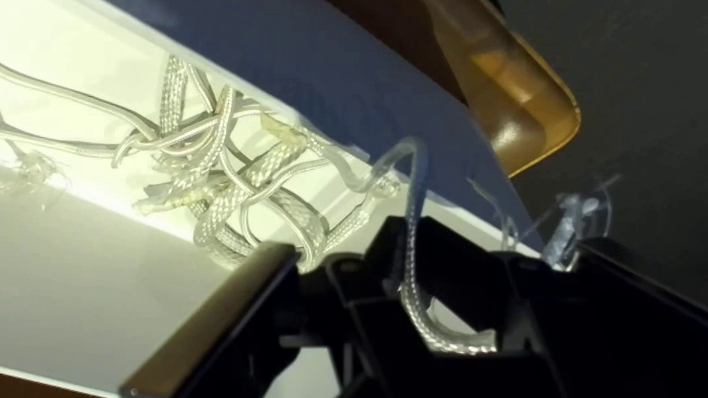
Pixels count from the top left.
- distance camera to point (446, 119): 31.1 cm.
- point (264, 170) vs point (608, 113) closest: Point (264, 170).
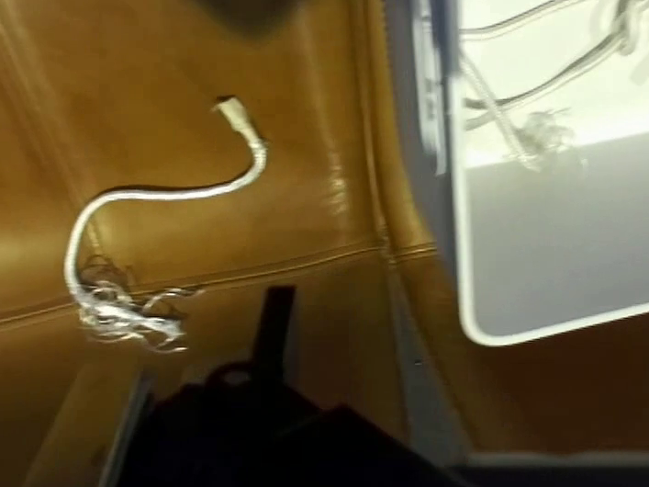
- distance camera to point (9, 254): 48.1 cm.
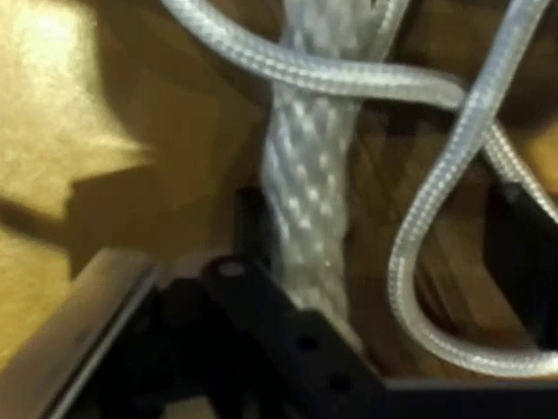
- distance camera to point (386, 207): 16.3 cm.
